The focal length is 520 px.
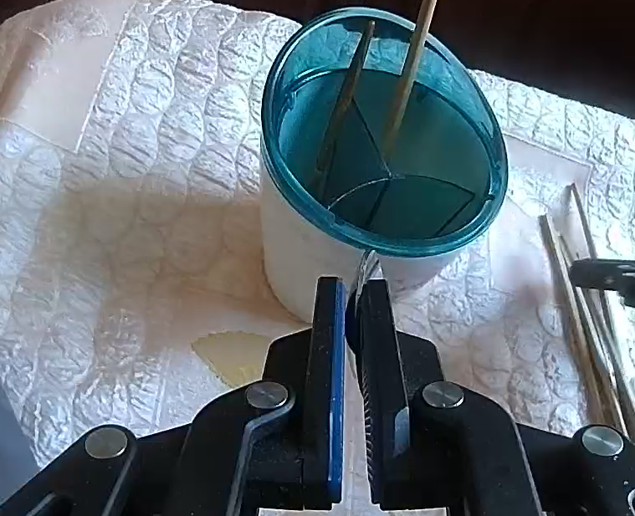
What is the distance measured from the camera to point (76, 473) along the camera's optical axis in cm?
6.7

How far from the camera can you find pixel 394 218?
24.6 cm

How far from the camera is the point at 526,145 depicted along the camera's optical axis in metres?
0.38

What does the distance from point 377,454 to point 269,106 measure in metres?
0.17

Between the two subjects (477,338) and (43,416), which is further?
(477,338)

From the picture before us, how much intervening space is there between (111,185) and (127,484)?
0.884 ft

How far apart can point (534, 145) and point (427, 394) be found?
1.149 feet

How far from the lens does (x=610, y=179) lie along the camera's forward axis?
387 millimetres

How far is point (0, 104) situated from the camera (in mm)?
306

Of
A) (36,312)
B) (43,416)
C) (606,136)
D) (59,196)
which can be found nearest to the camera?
(43,416)

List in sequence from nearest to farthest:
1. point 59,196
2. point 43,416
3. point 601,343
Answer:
point 43,416 < point 59,196 < point 601,343

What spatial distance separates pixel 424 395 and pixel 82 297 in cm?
24.5

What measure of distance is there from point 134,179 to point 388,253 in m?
0.19

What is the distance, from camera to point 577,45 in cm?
88.2

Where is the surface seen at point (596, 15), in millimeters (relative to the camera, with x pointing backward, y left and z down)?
(-817, -547, -456)

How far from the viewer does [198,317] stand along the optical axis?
0.29 metres

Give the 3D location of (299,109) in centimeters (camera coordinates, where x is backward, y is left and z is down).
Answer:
(-24.7, 0.9, -7.3)

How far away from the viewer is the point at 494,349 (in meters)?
0.32

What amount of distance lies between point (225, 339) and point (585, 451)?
0.23 meters

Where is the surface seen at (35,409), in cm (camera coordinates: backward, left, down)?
(-23.6, 14.7, 8.5)

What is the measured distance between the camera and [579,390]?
30.9 centimetres

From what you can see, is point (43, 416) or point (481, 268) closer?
point (43, 416)

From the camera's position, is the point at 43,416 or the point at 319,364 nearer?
the point at 319,364
